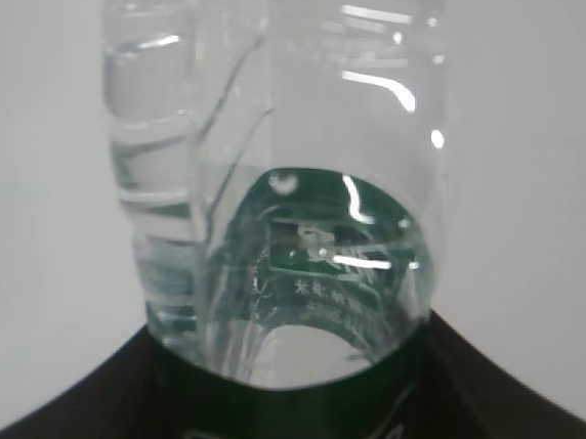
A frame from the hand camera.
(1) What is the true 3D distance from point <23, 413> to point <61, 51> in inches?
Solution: 10.1
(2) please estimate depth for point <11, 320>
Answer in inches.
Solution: 13.0
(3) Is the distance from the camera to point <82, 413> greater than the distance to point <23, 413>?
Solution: no
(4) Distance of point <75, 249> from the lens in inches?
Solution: 16.1
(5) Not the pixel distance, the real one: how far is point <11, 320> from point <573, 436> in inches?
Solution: 13.6
